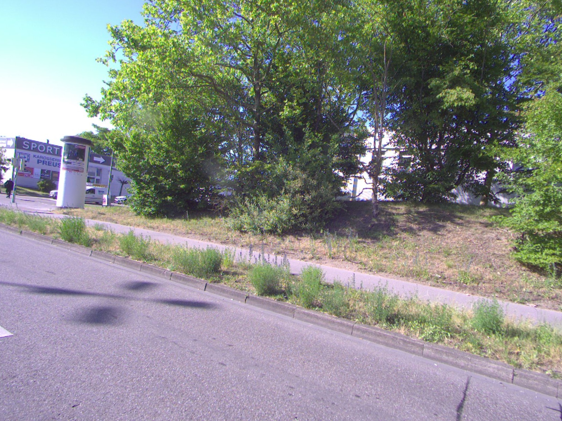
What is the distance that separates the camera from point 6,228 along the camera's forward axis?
11.8 meters

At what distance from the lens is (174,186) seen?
1574cm

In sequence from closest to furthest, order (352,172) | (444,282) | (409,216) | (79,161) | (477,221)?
(444,282) < (477,221) < (409,216) < (352,172) < (79,161)

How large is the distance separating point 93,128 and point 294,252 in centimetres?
7942

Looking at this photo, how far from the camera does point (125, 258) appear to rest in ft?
27.7

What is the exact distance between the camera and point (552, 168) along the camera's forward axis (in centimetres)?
784

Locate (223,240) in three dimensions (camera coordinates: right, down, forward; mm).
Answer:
(-2034, 1028, 12410)

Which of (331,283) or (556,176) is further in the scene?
(556,176)

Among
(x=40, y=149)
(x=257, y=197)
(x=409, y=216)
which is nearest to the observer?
(x=409, y=216)

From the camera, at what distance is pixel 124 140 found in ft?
53.0

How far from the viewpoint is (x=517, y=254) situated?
891cm

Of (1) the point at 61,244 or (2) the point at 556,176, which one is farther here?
(1) the point at 61,244

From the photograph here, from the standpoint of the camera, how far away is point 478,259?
948 cm

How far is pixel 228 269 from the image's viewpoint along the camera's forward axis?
780 cm

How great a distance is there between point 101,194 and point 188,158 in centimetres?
2830

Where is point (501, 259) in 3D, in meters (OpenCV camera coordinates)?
(6.05, 1.30, 9.19)

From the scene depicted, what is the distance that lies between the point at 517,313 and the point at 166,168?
44.4 ft

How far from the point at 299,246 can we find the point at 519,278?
6.09 m

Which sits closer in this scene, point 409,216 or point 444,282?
point 444,282

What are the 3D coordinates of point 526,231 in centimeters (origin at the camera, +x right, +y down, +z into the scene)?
(667, 55, 909)

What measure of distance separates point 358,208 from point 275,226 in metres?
3.75

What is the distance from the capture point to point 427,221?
12192mm

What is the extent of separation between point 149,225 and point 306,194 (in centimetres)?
701
